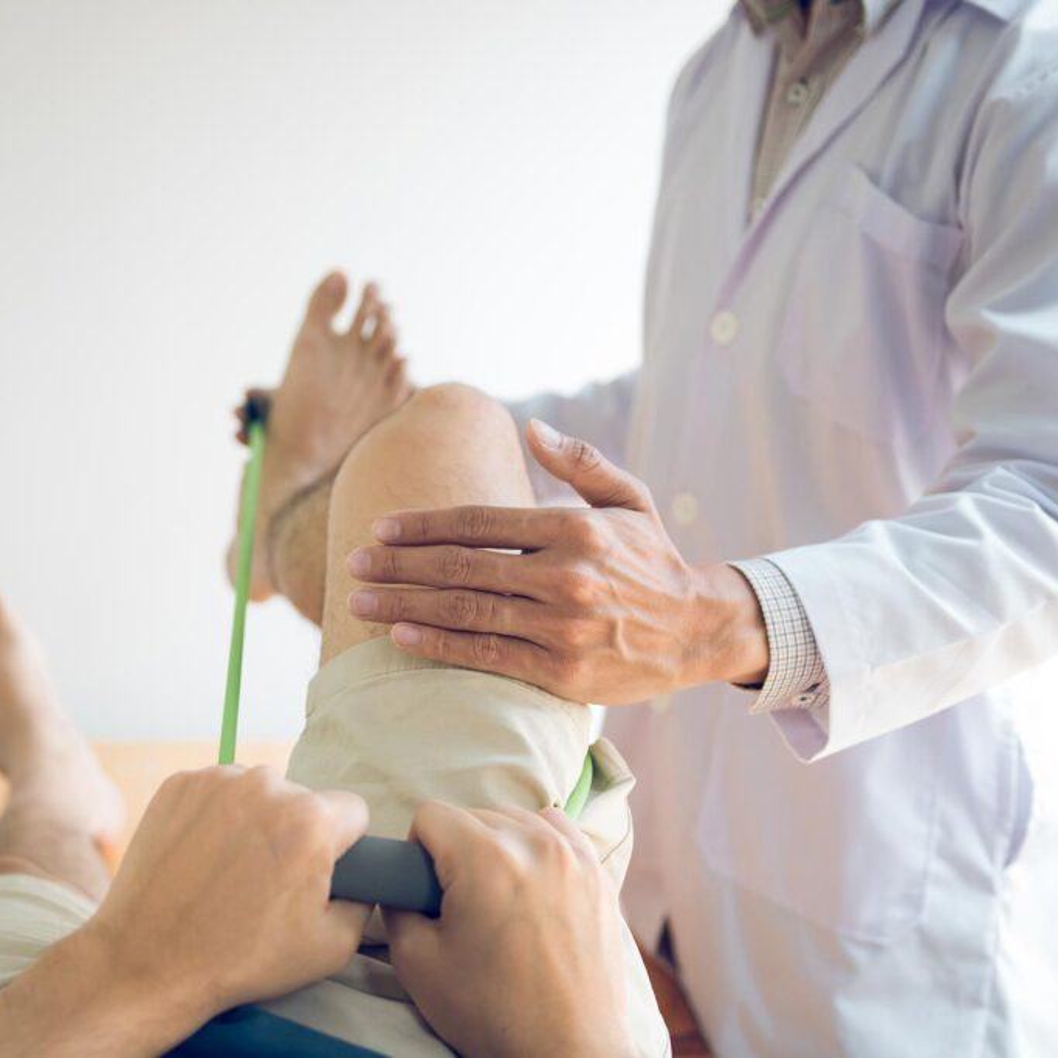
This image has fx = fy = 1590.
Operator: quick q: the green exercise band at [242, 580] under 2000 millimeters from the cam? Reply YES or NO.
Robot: YES
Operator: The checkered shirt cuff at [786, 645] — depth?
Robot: 785 millimeters
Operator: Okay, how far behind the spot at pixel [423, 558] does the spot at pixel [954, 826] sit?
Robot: 199 millimeters
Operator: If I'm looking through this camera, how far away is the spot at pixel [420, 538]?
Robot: 760 millimeters
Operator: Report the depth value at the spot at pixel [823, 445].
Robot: 988 millimeters
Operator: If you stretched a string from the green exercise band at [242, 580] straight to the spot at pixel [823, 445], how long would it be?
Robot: 374 millimeters
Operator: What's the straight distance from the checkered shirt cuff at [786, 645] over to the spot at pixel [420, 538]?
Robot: 191 millimeters
